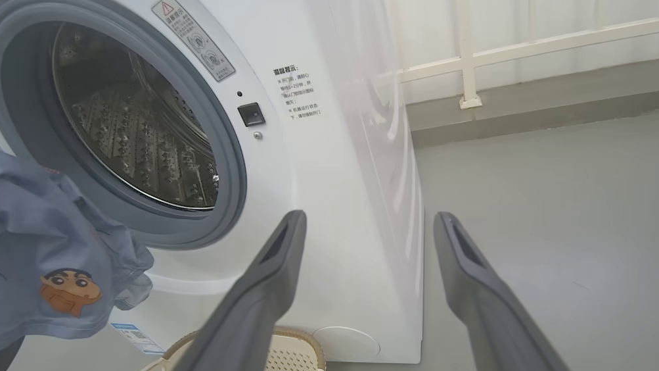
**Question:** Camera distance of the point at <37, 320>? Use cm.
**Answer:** I'd say 27.9cm.

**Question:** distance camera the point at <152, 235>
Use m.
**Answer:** Approximately 0.468m.

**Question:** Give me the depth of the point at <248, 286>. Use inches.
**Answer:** 3.0in or so.

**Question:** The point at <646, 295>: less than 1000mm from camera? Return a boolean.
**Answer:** true

